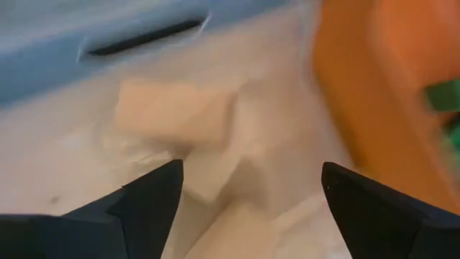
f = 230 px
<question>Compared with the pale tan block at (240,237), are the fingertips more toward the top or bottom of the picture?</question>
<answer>Top</answer>
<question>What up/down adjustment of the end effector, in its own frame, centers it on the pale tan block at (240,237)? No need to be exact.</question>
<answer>Down: 2 inches</answer>
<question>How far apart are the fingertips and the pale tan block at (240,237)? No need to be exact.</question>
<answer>2 inches</answer>
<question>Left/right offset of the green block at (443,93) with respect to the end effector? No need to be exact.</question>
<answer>Right: 6 inches</answer>
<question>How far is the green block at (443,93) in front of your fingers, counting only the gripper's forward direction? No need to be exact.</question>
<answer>3 inches</answer>
